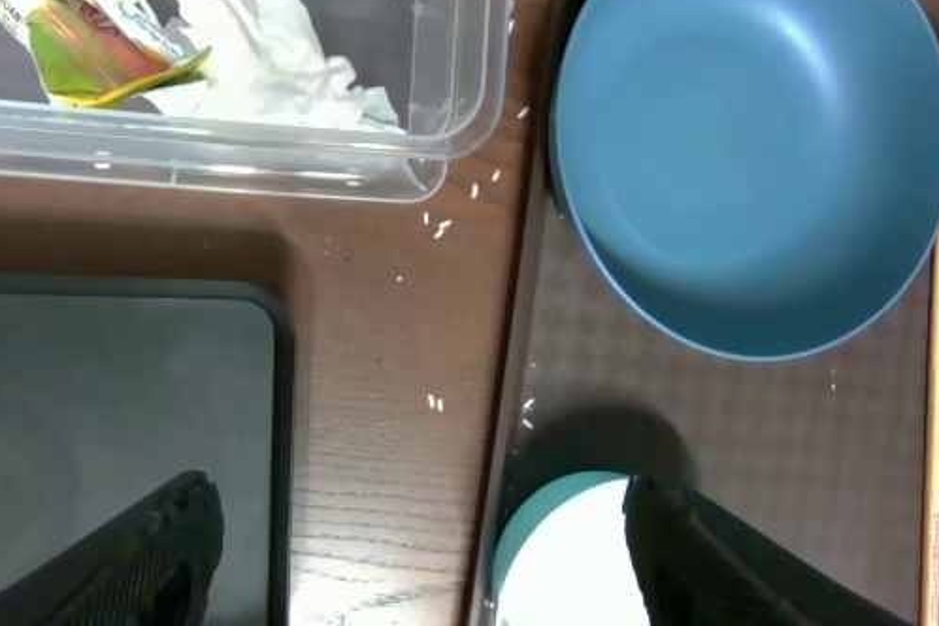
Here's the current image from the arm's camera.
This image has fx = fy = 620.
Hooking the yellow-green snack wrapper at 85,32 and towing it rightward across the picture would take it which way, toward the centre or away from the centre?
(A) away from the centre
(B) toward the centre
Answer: B
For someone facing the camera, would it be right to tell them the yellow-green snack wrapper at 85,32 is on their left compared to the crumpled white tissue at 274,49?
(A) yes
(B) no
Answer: B
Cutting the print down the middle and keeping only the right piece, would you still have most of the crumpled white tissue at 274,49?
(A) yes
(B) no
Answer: B
